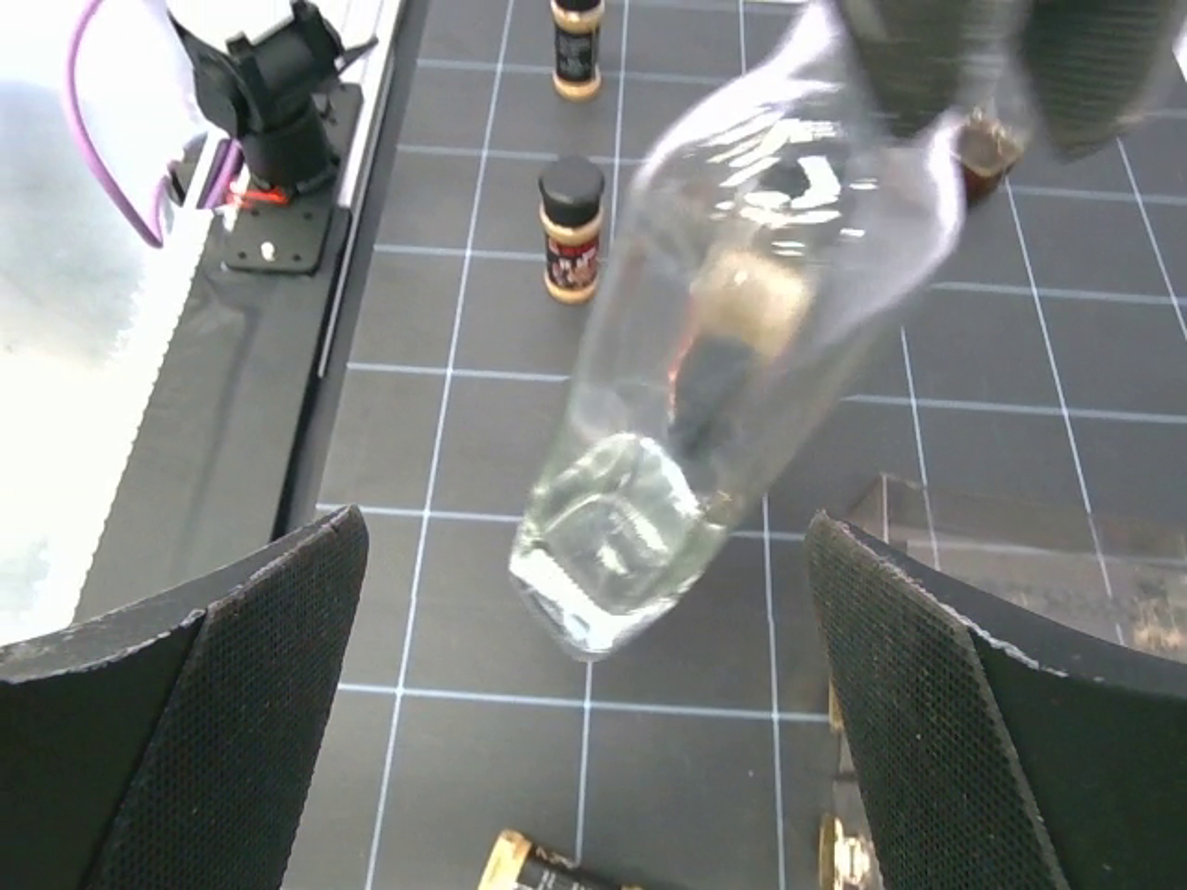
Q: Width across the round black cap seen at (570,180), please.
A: About 3.7 cm.
